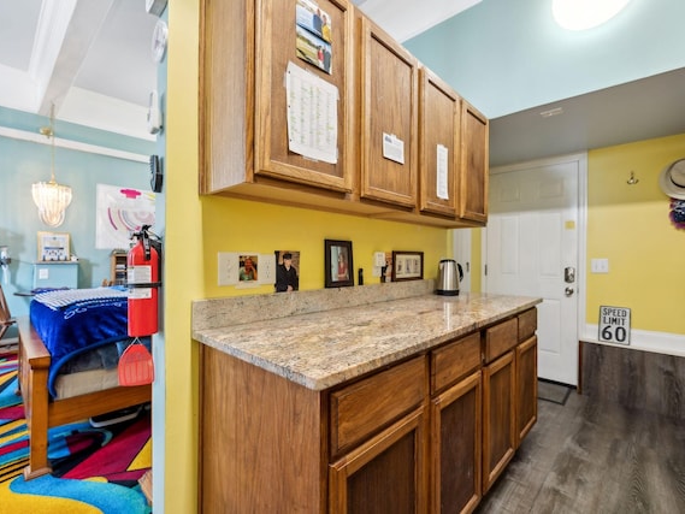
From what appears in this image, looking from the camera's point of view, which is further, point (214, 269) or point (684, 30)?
point (684, 30)

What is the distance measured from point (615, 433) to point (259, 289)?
2.51 meters

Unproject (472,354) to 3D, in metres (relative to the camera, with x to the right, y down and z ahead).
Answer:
(0.54, 0.40, 1.38)

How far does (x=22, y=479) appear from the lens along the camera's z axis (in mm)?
1769

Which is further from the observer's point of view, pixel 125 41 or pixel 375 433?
pixel 125 41

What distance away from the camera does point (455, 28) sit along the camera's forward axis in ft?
7.77

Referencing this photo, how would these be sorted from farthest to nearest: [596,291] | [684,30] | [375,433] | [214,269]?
[596,291]
[684,30]
[214,269]
[375,433]

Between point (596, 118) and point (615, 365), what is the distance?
195 cm

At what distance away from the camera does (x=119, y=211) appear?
4.70 meters

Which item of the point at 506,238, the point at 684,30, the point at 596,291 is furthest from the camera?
the point at 506,238

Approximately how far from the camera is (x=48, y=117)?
13.9 ft

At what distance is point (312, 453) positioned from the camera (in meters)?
0.79

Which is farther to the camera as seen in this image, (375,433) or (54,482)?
(54,482)

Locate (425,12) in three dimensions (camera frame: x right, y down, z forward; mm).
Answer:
(609, -1780, 2450)

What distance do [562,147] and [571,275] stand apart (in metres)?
1.11

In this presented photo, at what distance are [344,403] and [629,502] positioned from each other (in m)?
1.73

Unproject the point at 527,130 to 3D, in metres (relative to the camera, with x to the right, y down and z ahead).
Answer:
(1.39, -0.94, 2.47)

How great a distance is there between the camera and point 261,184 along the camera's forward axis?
1.06 metres

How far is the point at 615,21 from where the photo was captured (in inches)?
70.6

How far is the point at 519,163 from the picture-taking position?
10.7 ft

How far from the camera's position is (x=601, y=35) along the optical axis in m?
1.84

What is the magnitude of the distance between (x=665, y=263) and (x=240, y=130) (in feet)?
10.5

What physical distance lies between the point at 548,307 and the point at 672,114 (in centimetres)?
170
